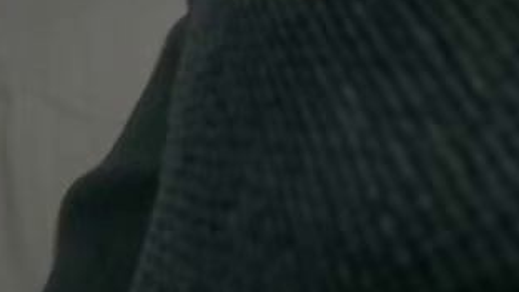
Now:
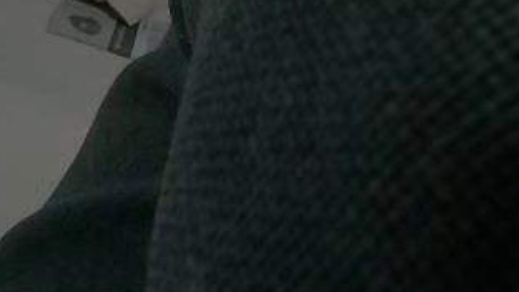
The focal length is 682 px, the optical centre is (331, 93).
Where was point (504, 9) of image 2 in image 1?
moved
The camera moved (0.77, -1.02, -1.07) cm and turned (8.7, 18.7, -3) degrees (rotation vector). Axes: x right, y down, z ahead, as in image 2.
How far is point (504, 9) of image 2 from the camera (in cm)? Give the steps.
Same point in image 1: it moved, so can't triangulate
Estimated depth ≈ 8.0 cm
